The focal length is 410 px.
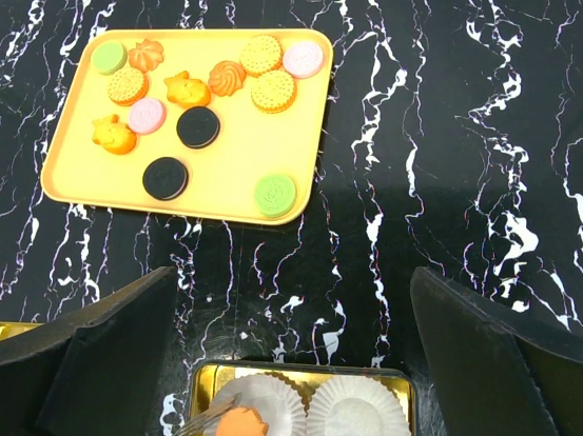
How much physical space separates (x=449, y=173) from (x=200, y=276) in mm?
256

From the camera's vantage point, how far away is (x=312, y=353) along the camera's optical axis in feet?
1.18

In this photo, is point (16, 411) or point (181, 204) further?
point (181, 204)

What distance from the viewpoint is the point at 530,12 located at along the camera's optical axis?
0.42 meters

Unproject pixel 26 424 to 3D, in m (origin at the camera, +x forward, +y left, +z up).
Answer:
(0.068, 0.044, -0.035)

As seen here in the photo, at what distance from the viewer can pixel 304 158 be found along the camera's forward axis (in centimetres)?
41.4

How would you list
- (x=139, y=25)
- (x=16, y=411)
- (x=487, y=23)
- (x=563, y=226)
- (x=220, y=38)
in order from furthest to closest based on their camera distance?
(x=139, y=25) > (x=220, y=38) > (x=487, y=23) > (x=563, y=226) > (x=16, y=411)

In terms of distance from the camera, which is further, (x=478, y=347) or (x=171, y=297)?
(x=171, y=297)

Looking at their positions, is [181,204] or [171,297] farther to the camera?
[181,204]

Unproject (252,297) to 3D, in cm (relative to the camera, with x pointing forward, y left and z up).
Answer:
(38.6, 3.6, -7.4)

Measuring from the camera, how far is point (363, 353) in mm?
352

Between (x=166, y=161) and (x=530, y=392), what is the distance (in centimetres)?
41.3

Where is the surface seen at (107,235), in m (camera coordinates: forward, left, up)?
(0.438, 0.195, -0.019)

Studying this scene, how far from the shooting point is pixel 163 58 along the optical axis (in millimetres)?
490

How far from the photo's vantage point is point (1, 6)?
581mm

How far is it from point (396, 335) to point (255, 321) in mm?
127

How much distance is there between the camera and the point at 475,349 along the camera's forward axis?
95 millimetres

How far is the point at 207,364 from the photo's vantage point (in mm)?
337

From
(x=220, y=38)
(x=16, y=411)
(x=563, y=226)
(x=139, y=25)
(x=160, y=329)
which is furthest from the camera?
(x=139, y=25)

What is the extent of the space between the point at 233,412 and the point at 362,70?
35.2cm

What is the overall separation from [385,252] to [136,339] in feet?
0.95

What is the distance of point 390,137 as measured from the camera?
1.329ft

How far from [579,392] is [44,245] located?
499 millimetres
